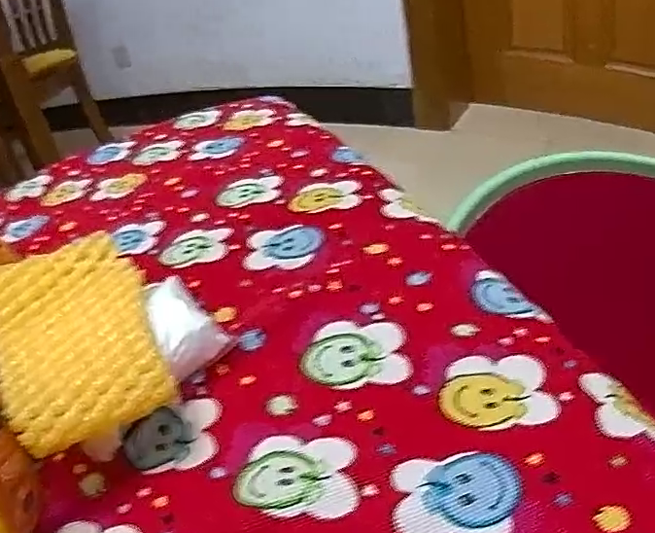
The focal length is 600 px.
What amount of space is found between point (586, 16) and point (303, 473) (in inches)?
69.07

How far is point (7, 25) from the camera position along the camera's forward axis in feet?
4.258

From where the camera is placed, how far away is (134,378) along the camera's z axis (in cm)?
17.4

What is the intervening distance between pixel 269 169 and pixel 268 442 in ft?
0.703

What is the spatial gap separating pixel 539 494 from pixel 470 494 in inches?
0.82

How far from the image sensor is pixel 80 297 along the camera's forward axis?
0.199 m

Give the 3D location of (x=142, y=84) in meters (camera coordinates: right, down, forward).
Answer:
(-0.685, -0.714, 2.149)

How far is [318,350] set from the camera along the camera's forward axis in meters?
0.226

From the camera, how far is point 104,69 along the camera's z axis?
217.7 cm

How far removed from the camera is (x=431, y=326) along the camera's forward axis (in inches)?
8.98

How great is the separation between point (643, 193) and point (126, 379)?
0.349m

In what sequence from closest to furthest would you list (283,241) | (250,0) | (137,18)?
1. (283,241)
2. (250,0)
3. (137,18)

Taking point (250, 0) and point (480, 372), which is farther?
point (250, 0)

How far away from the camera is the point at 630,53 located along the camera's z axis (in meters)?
1.526

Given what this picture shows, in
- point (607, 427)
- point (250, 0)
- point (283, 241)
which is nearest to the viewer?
point (607, 427)

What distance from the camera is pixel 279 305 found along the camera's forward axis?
25.0 centimetres

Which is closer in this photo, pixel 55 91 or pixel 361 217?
pixel 361 217

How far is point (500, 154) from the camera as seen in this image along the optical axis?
157.8 centimetres

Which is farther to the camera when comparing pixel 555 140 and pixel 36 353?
pixel 555 140

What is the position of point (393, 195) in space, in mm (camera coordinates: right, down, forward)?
(35, -38, 317)

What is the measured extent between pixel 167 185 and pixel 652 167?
32.1 cm

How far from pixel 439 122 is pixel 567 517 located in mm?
1689

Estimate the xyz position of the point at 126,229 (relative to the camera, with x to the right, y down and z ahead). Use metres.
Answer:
(-0.118, -0.025, 0.343)
